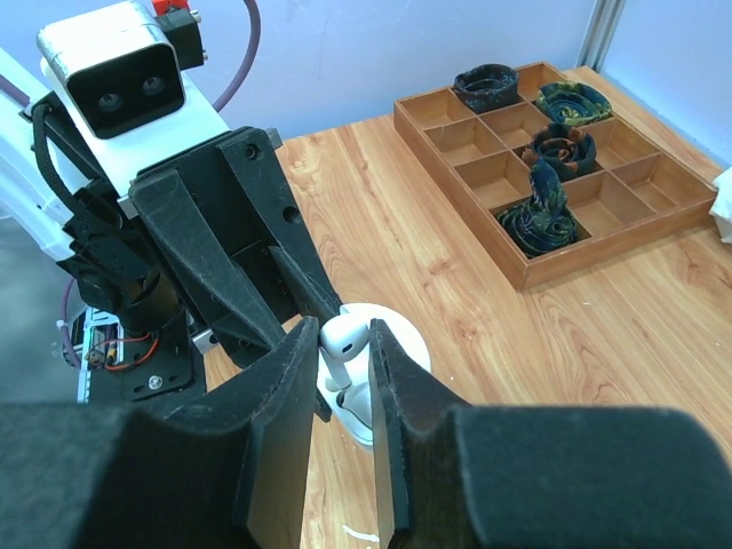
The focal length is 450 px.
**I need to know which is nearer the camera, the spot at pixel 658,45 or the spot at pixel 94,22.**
The spot at pixel 94,22

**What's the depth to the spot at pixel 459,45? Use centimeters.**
70.8 cm

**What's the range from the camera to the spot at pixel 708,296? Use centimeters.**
47.5 cm

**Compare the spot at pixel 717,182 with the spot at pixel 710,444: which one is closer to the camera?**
The spot at pixel 710,444

